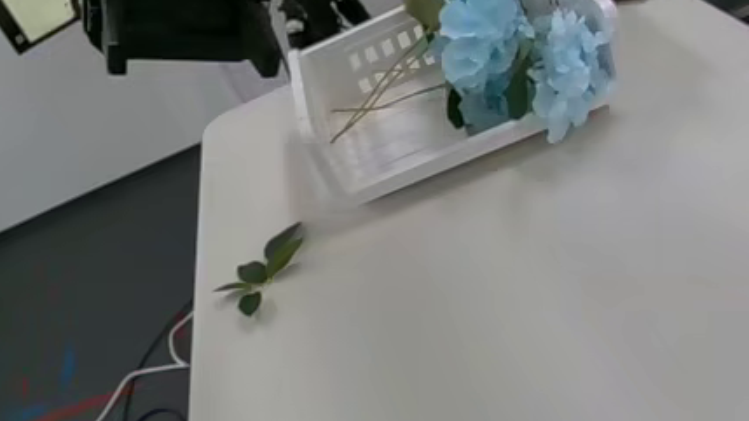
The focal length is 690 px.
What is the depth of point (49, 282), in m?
2.522
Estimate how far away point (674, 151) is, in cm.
69.3
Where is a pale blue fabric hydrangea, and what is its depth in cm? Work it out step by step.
Position in the image: (566, 69)
Edge pixels: (566, 10), (571, 126)
Apparent size = sqrt((571 - 566)**2 + (126 - 10)**2) = 116 px
Real size ~ 12.4 cm
Distance = focal length * real size / apparent size = 690 * 12.4 / 116 = 73.8 cm
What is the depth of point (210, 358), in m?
0.738
